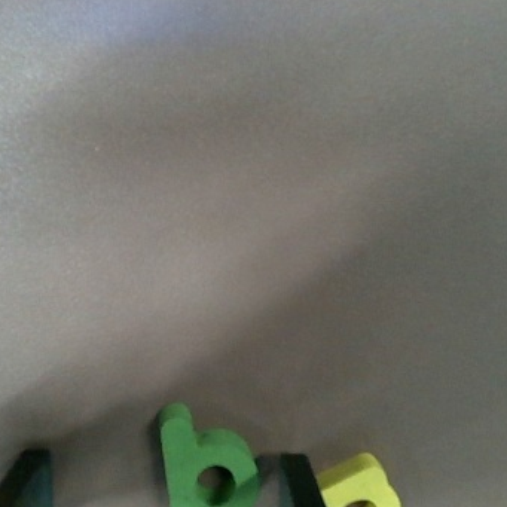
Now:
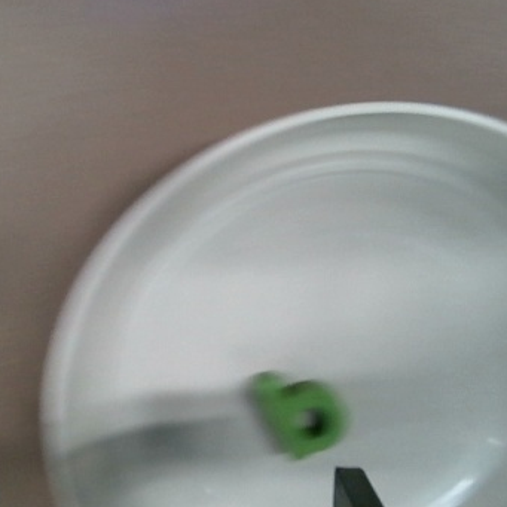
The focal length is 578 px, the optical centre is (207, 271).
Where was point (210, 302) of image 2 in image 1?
out of view
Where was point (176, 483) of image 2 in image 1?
out of view
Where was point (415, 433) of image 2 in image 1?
out of view
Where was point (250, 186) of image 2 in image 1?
out of view
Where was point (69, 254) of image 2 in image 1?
out of view
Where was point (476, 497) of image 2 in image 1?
out of view
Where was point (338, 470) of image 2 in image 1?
on the gripper
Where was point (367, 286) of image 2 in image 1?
out of view
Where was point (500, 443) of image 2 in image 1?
out of view
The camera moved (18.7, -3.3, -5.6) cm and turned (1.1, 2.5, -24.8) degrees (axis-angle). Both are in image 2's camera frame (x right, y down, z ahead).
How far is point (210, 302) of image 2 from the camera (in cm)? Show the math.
Same point in image 1: out of view, so can't triangulate
Depth ≈ 19.4 cm
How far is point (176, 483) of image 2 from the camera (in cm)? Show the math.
Same point in image 1: out of view, so can't triangulate
Depth ≈ 20.7 cm
